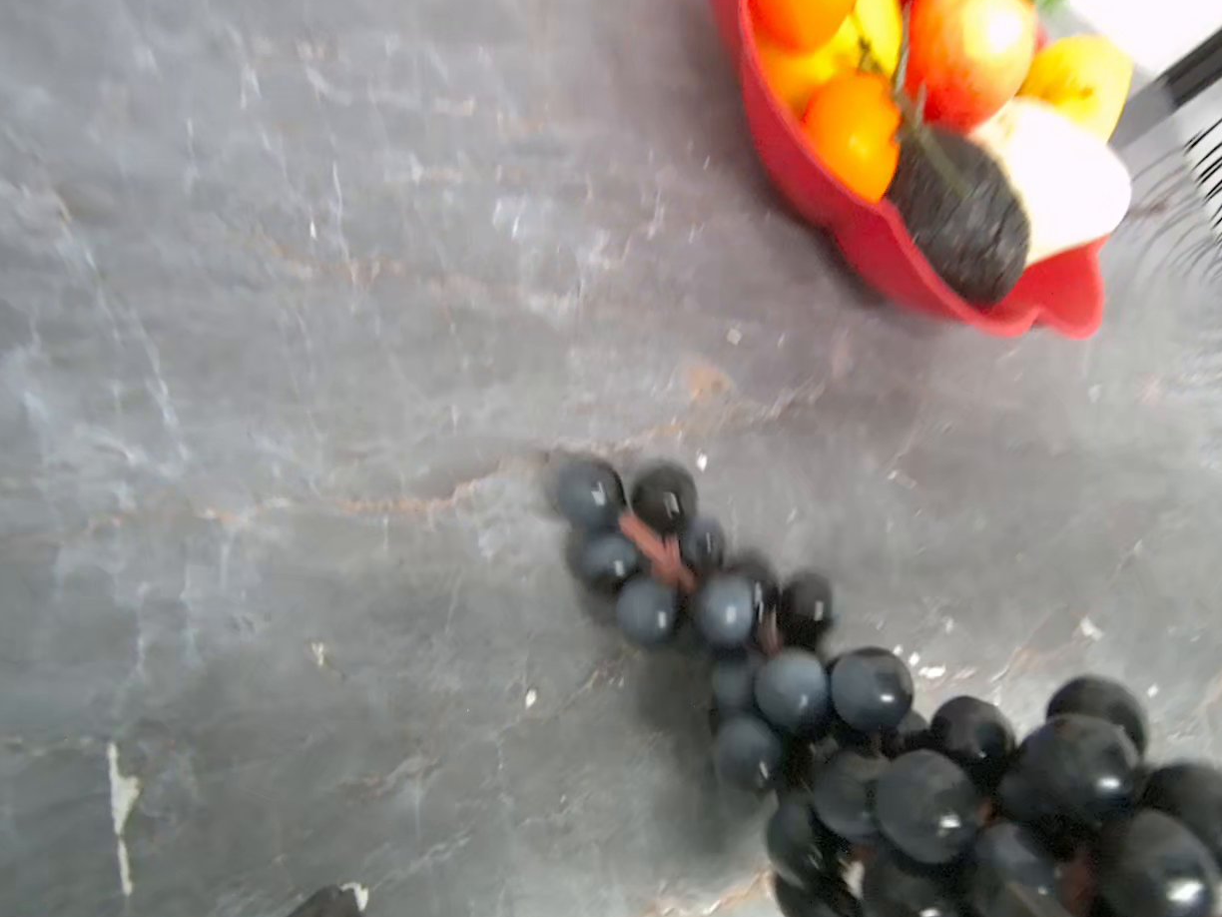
If this photo were printed across a two-page spread, which page would the yellow fruit near 797,72 be on, right or left?
Answer:
right
If this photo were rotated 90 degrees counterclockwise, would the smaller orange near 850,122 end up nearer the top or bottom?
Answer:
top
